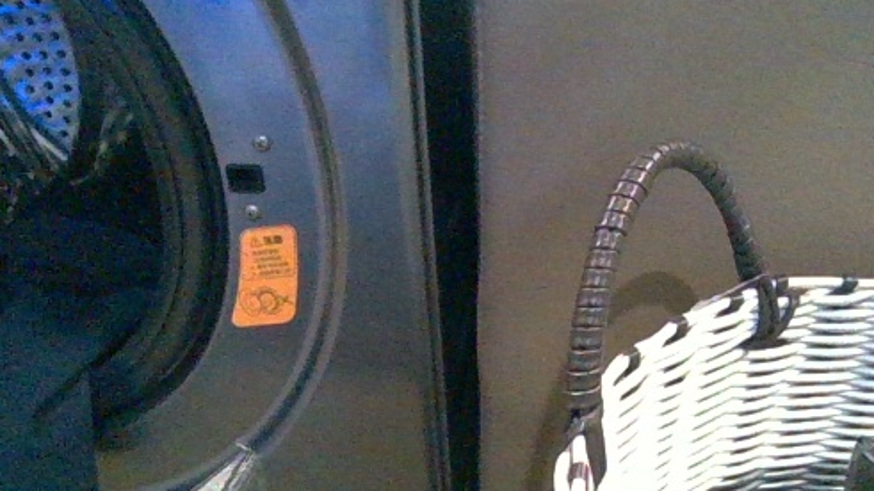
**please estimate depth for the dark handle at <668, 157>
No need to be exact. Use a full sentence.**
As far as I can tell, the dark handle at <668, 157> is 10 inches from the camera.

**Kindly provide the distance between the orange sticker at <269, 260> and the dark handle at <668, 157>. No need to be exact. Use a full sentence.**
The distance separating the orange sticker at <269, 260> and the dark handle at <668, 157> is roughly 9 inches.

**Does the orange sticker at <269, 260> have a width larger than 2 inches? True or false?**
false

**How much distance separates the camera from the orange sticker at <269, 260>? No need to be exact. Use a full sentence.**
The orange sticker at <269, 260> lies at roughly 15 inches from the camera.

